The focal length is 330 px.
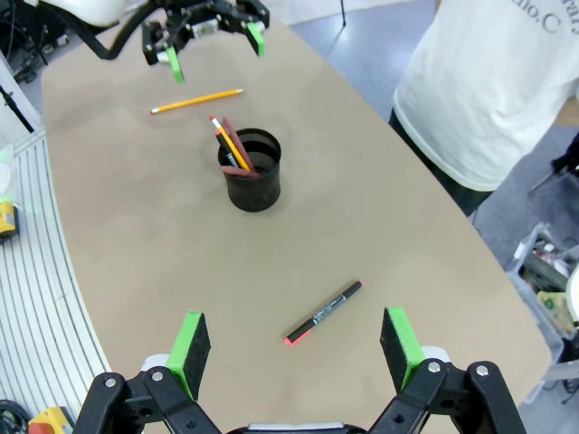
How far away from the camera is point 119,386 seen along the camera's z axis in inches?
3.20

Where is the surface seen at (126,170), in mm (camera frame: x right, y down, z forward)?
(-283, -97, 516)

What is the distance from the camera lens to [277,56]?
633 millimetres

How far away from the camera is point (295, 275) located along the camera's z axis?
458 mm

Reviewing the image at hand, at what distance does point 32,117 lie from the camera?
87.5 centimetres

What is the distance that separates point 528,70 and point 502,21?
3.62 inches

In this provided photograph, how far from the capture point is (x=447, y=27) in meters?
0.496

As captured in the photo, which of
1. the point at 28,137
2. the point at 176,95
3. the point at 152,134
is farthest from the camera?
the point at 28,137

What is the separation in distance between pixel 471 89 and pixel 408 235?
0.312 meters

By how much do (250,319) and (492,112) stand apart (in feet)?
1.807

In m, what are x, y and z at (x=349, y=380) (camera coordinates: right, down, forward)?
(0.081, 0.207, 0.403)

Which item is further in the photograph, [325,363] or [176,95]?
[176,95]

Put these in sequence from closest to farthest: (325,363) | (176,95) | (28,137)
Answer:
1. (325,363)
2. (176,95)
3. (28,137)

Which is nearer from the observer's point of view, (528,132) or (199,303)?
(199,303)

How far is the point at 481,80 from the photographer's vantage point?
0.482m

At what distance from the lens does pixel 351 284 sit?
1.492 feet

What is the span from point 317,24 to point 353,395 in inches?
99.81

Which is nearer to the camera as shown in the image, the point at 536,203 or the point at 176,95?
the point at 176,95

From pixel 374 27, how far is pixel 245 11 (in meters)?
2.412

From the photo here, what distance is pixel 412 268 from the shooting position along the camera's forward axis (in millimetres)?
465

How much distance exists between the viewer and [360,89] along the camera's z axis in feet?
6.265

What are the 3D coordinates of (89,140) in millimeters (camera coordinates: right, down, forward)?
(-389, -167, 541)

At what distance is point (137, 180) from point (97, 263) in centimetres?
15.4
